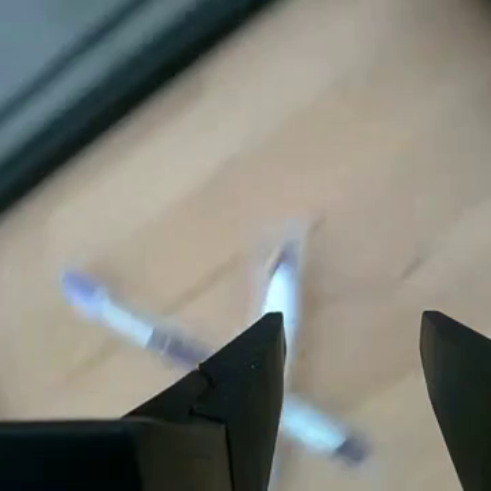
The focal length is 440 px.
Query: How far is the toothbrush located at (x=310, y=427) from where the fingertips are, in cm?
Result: 10 cm
